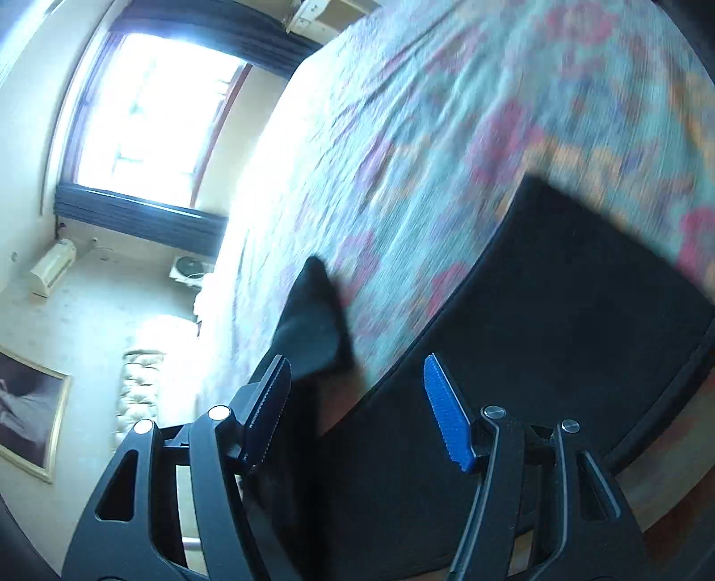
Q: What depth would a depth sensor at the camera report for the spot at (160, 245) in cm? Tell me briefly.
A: The camera is 258.0 cm from the spot at (160, 245).
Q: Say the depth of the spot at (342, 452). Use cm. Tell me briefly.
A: Depth: 21.2 cm.
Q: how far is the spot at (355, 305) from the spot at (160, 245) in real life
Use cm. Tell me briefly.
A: Around 333.1 cm, point to point.
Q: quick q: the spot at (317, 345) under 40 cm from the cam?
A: Yes
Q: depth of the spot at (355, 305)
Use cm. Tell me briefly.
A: Roughly 24.3 cm.
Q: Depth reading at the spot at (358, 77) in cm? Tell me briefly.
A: The spot at (358, 77) sits about 35.9 cm away.
